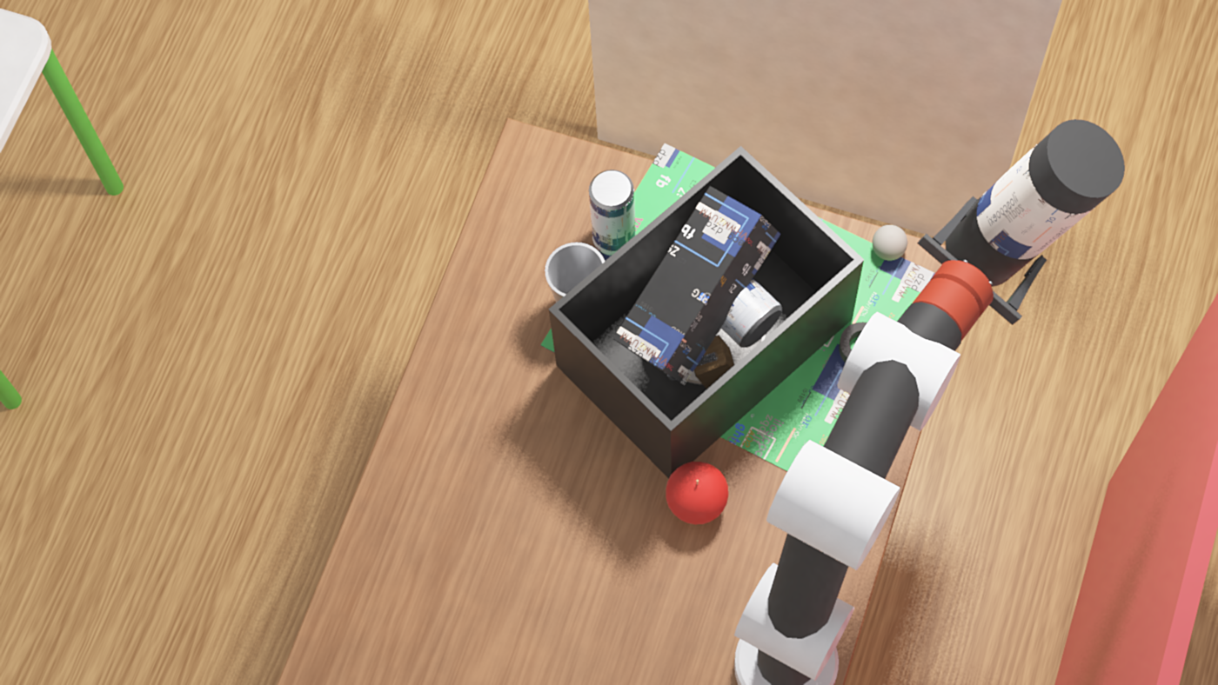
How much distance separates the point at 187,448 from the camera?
10.534 feet

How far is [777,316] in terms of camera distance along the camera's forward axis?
96.21 inches

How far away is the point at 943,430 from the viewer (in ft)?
10.458

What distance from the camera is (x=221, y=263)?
10.917 ft

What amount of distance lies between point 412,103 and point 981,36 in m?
1.036

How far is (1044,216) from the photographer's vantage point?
2202 millimetres

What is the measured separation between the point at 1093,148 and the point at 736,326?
0.459 metres

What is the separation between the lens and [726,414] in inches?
97.27

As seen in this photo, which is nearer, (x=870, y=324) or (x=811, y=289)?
(x=870, y=324)

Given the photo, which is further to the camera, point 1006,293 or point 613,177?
point 1006,293

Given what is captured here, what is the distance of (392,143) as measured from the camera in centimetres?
340.0

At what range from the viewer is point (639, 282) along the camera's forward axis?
254.2 cm

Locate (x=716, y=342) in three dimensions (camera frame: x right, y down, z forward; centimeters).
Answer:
(12.4, 0.1, 248.2)

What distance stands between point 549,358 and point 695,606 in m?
0.352

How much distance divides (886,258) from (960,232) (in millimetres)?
263

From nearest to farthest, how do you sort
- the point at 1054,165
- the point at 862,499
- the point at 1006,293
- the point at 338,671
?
the point at 862,499
the point at 1054,165
the point at 338,671
the point at 1006,293

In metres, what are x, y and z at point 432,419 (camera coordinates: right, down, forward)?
(-0.209, 0.091, 2.545)
